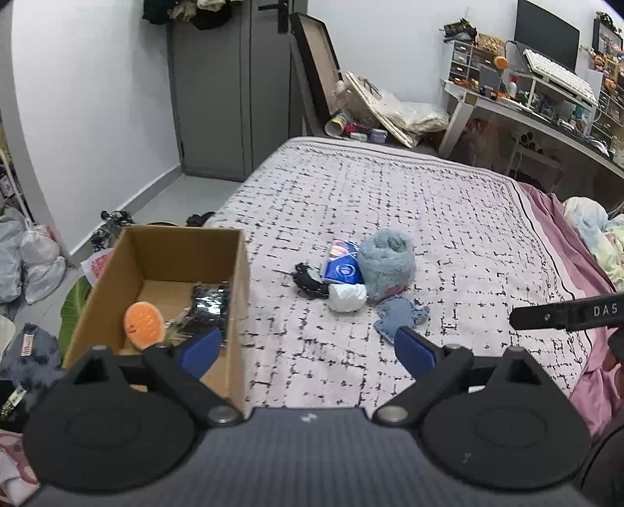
Say the depth of the cardboard box seen at 238,273. I need it in cm.
=> 28.3 cm.
Can you tell how far the denim-blue plush seen at 402,318 is from the camera? I need it in cm.
=> 34.1 cm.
Determine whether the blue packet seen at 343,267 is located at a distance greater than 20 cm from the camera. (yes/no)
=> Yes.
Based on this photo, what's the distance between the grey-blue fluffy plush seen at 386,263 and the orange plush seen at 143,324? I need it in cm.
=> 30.0 cm.
how much deeper in the frame is the point at 331,165 than the grey-blue fluffy plush seen at 386,263
I need it in cm.
=> 32.3 cm.
Estimate the distance between the camera and the orange plush seen at 143,324. I need it in cm.
=> 28.4 cm.
Depth-wise, which is further back, the point at 514,440 or the patterned bedspread seen at 449,218?
=> The patterned bedspread seen at 449,218.
Tell me the distance between the patterned bedspread seen at 449,218 and the denim-blue plush seen at 402,318. I need it in cm.
=> 29.4 cm.
